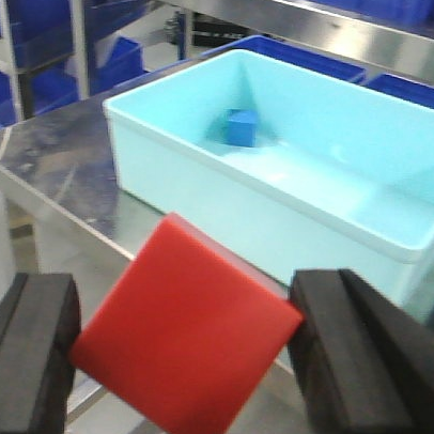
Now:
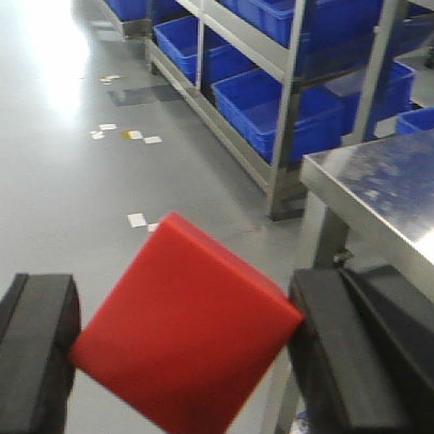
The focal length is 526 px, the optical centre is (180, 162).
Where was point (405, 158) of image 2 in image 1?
[66, 126]
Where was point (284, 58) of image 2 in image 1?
[2, 48]
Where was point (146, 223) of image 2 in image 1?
out of view
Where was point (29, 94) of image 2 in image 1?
out of view
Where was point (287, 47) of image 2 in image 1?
[0, 37]
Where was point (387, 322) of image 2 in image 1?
on the gripper
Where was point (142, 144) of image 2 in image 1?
out of view
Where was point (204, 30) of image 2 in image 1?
out of view
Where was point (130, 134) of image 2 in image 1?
out of view
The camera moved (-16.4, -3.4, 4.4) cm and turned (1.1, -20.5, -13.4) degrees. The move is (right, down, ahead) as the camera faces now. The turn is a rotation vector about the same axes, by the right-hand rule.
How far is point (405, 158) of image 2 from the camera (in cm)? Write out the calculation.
Match in image 1: (66, 126)
Lens distortion: small
Without the rotation = (66, 126) rotated by (-1.1, 20.5, 13.4) degrees = (265, 133)
Disparity in x = 265 − 405 = -140 px
Pixels from centre = 265 − 180 = 85 px
Depth = (focal length × move right − pixels from centre × move ahead) ÷ disparity = (526 × (-16.4) − 85 × 4.4) ÷ (-140) = (-8626.4 − 374) ÷ (-140) = -9000.4 ÷ (-140) = 64.3 cm
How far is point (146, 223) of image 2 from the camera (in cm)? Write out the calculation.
Match in image 1: out of view, so can't triangulate
Depth ≈ 170.8 cm
